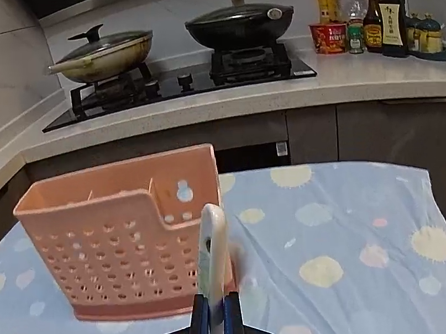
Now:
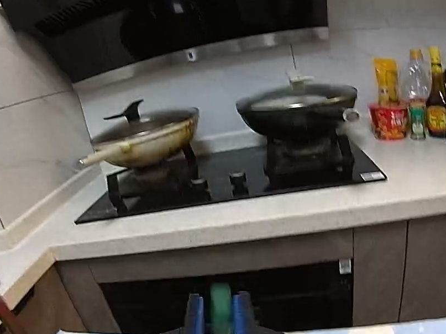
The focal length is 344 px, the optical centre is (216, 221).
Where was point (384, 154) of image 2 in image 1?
[322, 64]
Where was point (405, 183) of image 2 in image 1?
[334, 79]
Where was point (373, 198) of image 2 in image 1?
[302, 87]
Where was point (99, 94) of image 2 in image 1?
[63, 26]
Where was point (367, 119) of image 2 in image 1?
[309, 38]
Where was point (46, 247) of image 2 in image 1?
[17, 152]
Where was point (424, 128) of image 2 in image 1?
[362, 44]
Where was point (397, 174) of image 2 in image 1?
[328, 73]
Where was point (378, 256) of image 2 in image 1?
[311, 140]
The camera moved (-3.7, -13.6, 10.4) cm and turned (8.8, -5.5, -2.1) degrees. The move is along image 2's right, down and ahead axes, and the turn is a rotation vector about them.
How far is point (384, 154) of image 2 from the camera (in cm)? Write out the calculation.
In image 1: (322, 64)
Lens distortion: too large to triangulate
Depth by eye: about 82.5 cm
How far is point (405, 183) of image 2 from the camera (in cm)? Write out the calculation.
In image 1: (334, 79)
Lens distortion: too large to triangulate
Depth by eye: about 64.2 cm
